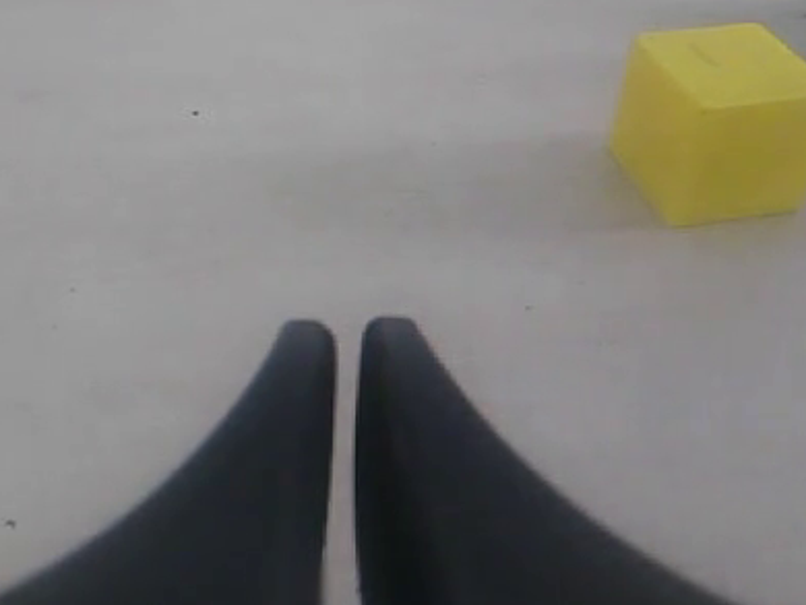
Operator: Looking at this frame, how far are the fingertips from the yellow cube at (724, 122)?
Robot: Roughly 12.4 inches.
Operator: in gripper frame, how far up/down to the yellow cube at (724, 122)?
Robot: 2.1 inches down.
